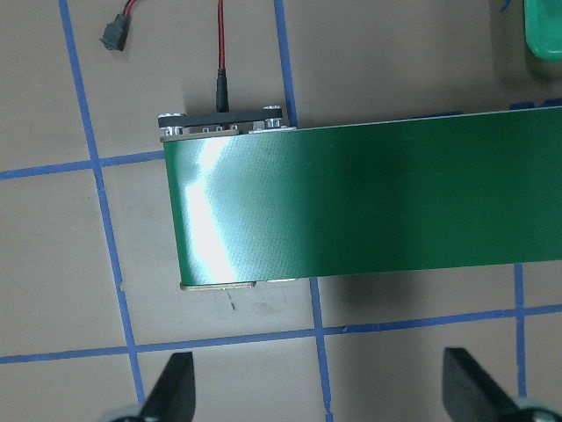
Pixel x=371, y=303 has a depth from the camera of 49.6cm.
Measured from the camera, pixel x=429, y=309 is 49.2cm away.
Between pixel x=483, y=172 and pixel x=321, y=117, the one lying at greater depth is pixel x=321, y=117.
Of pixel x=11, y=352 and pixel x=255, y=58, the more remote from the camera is pixel x=11, y=352.
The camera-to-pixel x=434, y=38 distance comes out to 44.2cm.
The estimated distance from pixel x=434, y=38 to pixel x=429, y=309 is 31.0cm.
